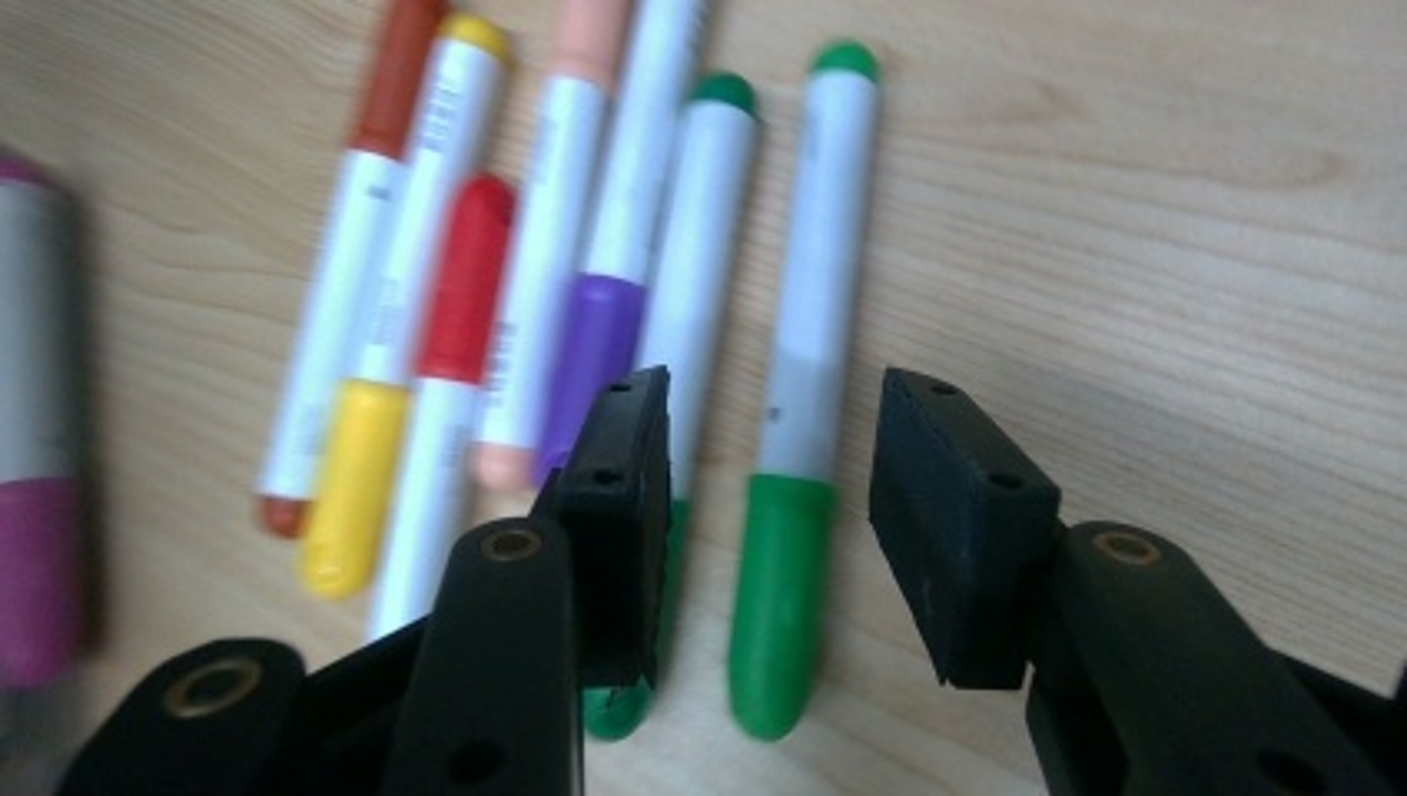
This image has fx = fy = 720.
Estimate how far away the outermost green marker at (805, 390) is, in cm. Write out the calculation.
Physical size ≈ 1.4 cm
Opposite edges: (767, 386), (839, 394)
Apparent size = √((839 - 767)² + (394 - 386)²) = 72 px
Depth = focal length · physical size / apparent size = 720 · 1.4 / 72 = 14.0 cm
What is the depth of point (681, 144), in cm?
15.2
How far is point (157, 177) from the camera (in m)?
0.201
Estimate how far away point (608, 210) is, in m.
0.150
